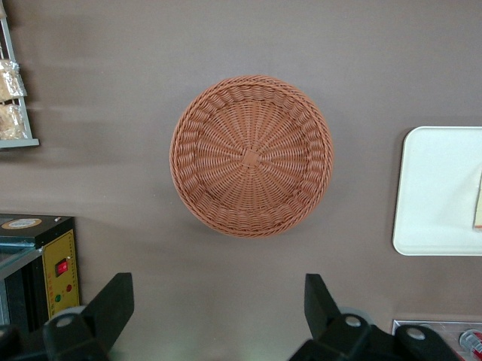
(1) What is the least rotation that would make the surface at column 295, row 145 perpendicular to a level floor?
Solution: Approx. 84 deg.
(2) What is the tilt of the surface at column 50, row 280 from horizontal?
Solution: Approx. 90 deg.
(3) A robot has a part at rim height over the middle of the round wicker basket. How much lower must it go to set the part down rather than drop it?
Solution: Approx. 0.05 meters.
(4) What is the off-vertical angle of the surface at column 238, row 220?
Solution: Approx. 42 deg.
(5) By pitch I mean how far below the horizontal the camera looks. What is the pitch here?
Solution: Approx. 79 deg.
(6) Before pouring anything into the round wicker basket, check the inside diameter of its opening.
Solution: Approx. 0.27 meters.
